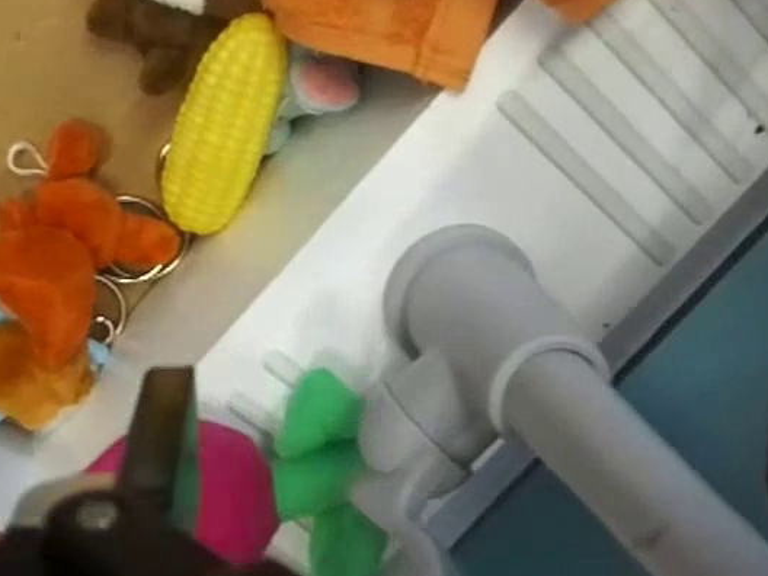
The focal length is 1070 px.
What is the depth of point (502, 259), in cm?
32.2
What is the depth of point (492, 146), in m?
0.331
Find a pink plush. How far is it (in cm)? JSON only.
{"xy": [239, 493], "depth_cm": 32.1}
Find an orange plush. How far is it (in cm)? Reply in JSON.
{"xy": [47, 265], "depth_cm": 35.9}
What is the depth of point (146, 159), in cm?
40.1
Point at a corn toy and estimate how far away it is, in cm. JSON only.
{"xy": [226, 127], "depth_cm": 36.9}
